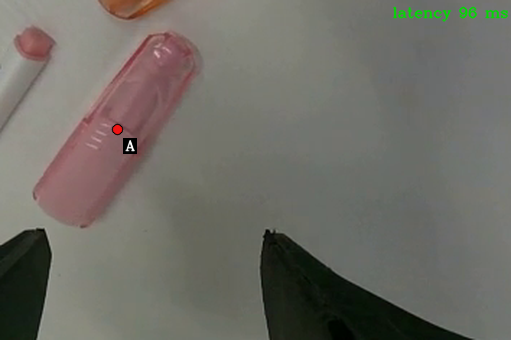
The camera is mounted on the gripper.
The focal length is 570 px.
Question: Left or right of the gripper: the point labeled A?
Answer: Left.

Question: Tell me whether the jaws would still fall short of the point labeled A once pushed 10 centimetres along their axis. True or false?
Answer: False.

